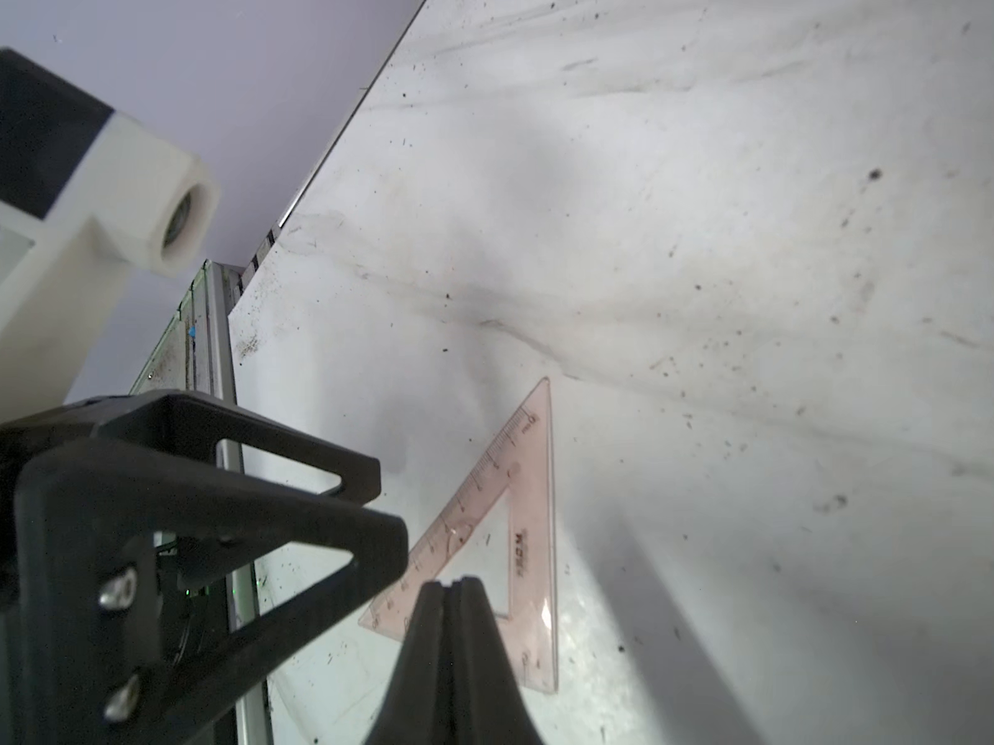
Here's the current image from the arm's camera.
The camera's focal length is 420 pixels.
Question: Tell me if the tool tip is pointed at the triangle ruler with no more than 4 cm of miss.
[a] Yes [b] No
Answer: [a] Yes

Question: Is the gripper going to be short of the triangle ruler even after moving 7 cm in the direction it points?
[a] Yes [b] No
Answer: [b] No

